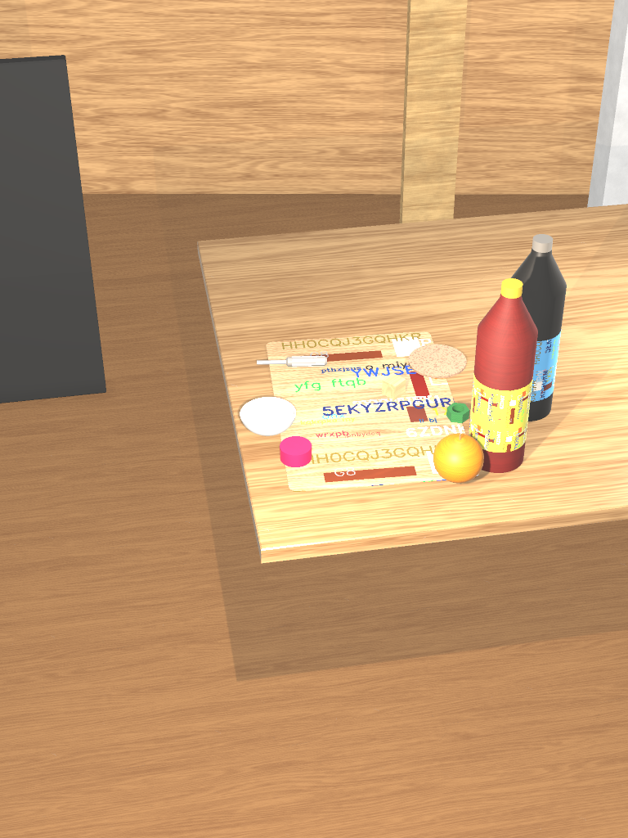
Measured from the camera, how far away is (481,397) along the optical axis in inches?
76.02

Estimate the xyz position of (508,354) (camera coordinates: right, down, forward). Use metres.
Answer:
(0.280, -0.093, 1.866)

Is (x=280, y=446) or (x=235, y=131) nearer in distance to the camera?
(x=280, y=446)

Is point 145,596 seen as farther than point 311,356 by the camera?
Yes

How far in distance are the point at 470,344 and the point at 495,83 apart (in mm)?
2484

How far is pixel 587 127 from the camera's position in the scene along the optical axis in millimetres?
4612

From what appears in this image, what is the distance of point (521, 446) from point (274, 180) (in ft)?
9.686

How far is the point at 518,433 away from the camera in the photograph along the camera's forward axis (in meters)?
1.959

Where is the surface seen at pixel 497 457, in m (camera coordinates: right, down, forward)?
(0.281, 0.059, 1.978)

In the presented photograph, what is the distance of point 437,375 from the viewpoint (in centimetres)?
220.5

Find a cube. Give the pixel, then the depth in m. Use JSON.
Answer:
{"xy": [393, 386], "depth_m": 2.139}

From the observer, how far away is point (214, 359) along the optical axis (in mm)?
3894

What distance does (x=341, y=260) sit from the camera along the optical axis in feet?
8.326

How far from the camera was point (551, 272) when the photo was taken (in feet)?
6.450

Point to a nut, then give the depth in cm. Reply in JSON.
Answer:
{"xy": [458, 412], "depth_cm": 209.4}

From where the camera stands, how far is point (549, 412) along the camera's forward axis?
2121mm

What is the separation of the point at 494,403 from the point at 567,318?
506mm

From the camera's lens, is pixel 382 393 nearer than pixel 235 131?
Yes

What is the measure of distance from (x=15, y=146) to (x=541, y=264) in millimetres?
1772
